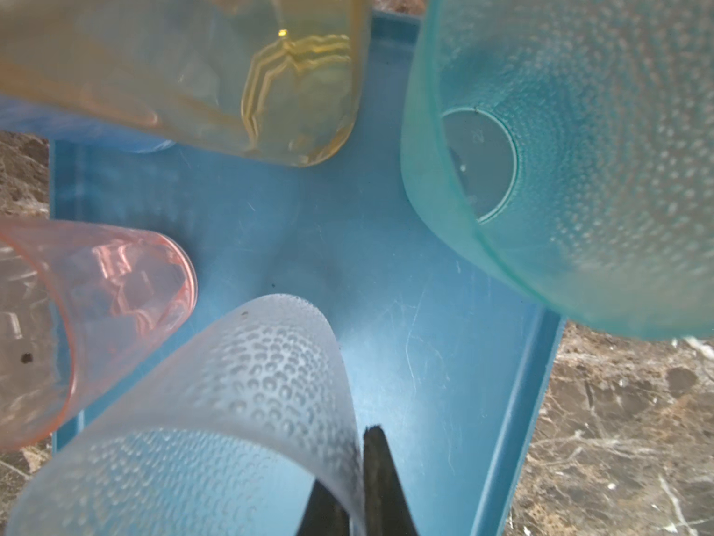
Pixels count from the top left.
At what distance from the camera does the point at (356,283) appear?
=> That's 0.169 metres.
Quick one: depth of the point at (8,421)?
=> It's about 0.116 metres away.
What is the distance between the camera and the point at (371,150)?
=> Looks like 0.157 metres.
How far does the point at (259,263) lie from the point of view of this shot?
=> Estimated at 0.170 metres.
